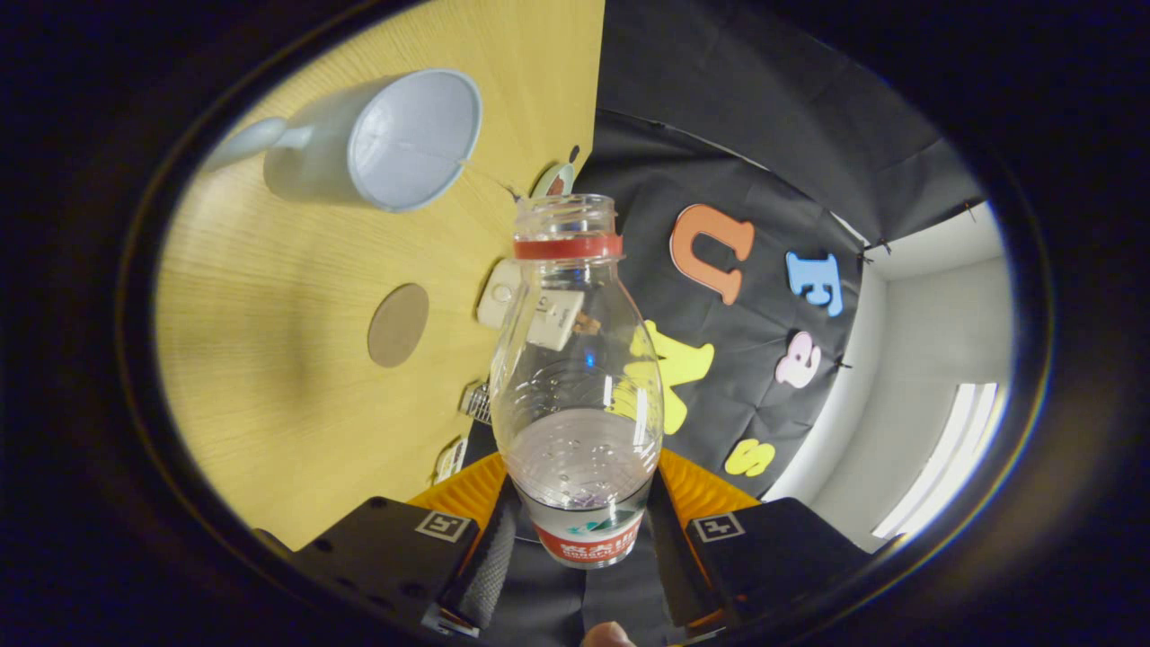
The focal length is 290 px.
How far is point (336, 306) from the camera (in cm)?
20.6
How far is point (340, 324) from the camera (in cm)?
21.9
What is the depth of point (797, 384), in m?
0.96
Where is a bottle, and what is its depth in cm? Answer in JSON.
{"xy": [577, 387], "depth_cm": 8.4}
